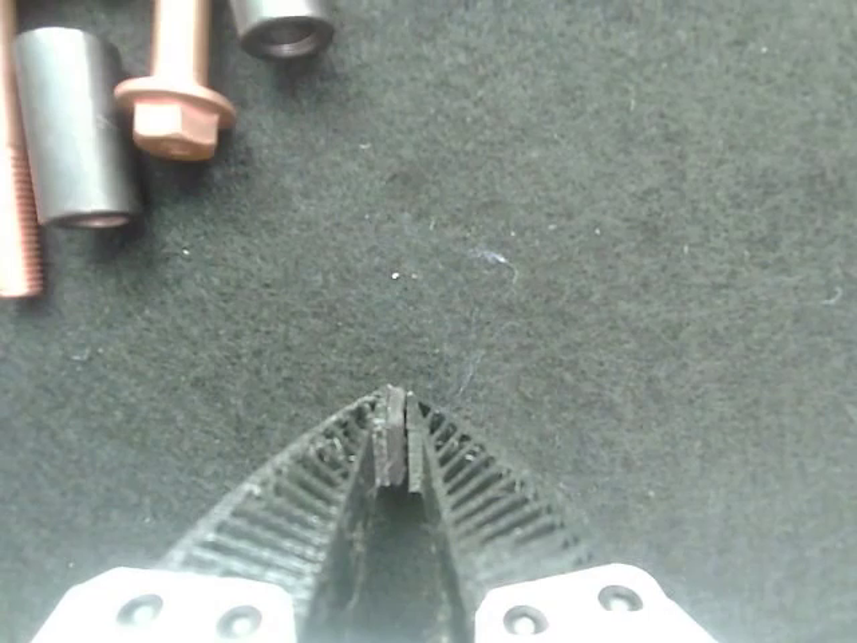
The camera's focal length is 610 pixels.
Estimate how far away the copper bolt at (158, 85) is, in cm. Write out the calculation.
Physical size: about 1.8 cm
Edges: (116, 95), (206, 74)
Apparent size = sqrt((206 - 116)^2 + (95 - 74)^2) = 92 px
Distance from the camera = focal length * physical size / apparent size = 610 * 1.8 / 92 = 11.9 cm
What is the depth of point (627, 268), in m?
0.127
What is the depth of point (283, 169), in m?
0.134
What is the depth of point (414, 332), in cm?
13.3
